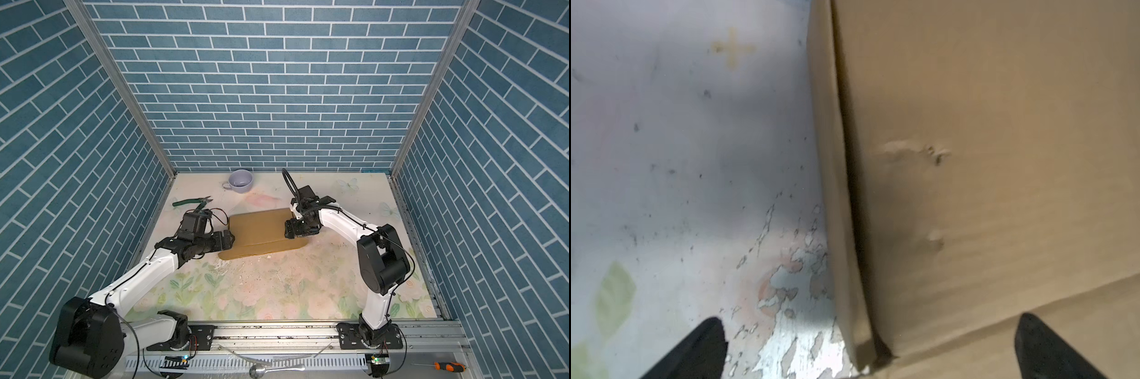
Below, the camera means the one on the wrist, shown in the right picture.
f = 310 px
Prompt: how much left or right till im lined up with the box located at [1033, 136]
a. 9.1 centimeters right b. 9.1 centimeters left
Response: a.

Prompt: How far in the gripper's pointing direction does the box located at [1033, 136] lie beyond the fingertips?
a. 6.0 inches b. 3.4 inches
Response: b.

